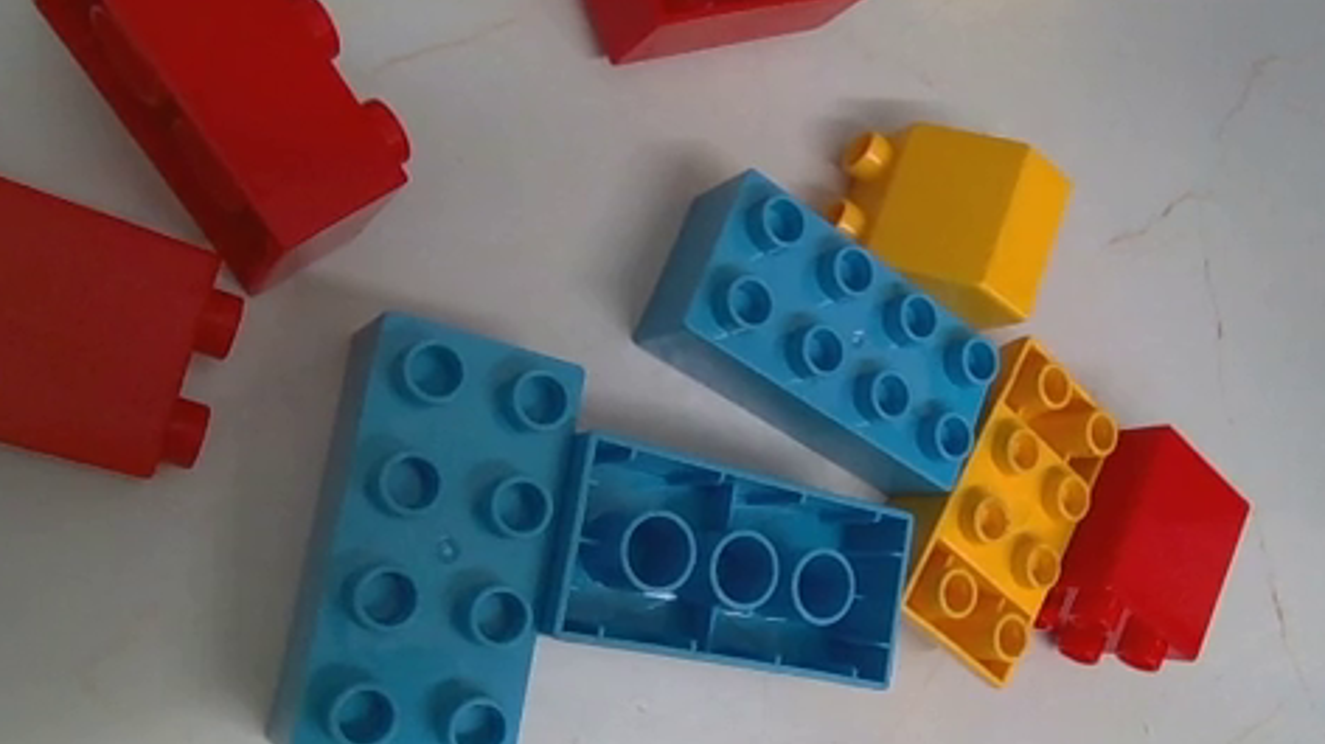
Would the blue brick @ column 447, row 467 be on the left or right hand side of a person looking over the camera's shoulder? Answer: left
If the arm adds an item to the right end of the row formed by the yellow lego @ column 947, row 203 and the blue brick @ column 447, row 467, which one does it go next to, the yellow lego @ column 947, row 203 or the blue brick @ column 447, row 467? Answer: the yellow lego
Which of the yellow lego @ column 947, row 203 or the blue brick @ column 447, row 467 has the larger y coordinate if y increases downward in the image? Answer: the blue brick
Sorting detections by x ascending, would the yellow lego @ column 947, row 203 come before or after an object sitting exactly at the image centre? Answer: after
